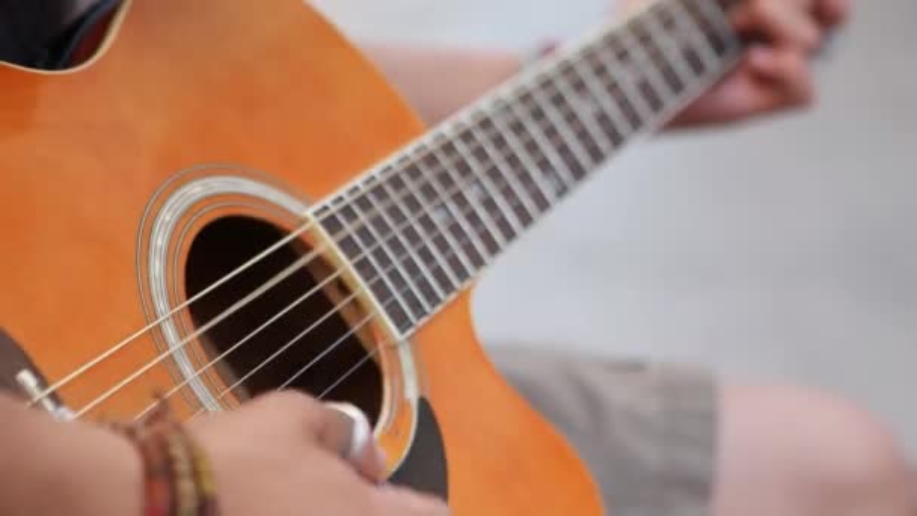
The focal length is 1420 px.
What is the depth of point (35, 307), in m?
0.454
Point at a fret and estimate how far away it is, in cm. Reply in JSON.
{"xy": [400, 246], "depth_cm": 54.6}
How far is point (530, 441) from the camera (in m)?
0.555
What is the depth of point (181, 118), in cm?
51.3
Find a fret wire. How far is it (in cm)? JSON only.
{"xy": [383, 249], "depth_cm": 54.1}
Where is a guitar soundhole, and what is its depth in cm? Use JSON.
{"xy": [285, 326], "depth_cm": 51.3}
